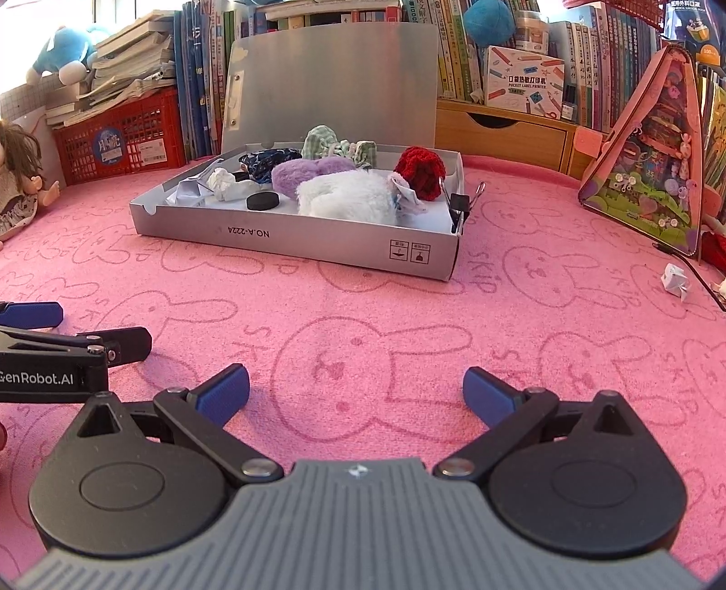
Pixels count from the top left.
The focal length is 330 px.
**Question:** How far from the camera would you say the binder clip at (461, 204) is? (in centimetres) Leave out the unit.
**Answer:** 24.4

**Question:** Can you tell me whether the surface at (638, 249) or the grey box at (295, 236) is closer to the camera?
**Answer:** grey box at (295, 236)

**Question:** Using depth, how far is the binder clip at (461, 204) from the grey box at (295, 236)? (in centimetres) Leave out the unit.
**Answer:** 12.6

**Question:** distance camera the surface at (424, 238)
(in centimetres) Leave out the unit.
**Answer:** 21.0

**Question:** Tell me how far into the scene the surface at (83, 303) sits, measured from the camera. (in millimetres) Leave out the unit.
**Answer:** 205

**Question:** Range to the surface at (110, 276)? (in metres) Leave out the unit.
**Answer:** 0.235

